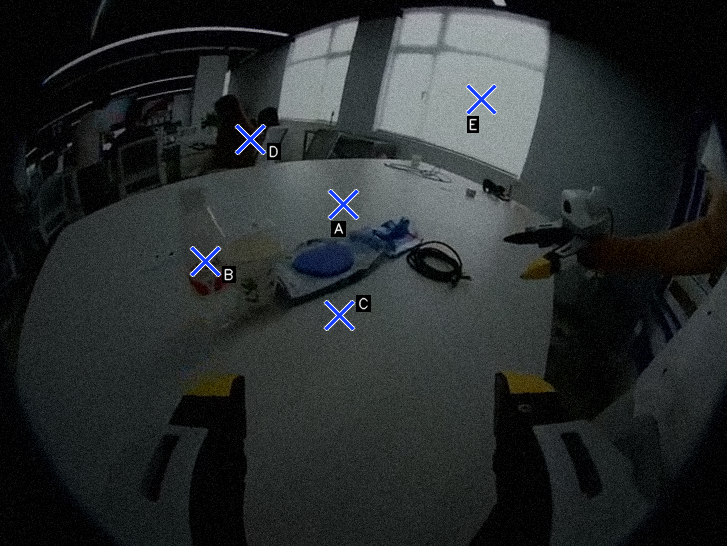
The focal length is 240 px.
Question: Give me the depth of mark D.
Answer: 152.5 centimeters

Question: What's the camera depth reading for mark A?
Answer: 66.8 centimeters

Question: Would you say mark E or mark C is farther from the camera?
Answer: Mark E

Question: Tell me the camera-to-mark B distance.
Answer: 20.1 centimeters

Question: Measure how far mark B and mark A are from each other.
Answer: 51.2 centimeters

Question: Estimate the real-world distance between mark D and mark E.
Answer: 211.7 centimeters

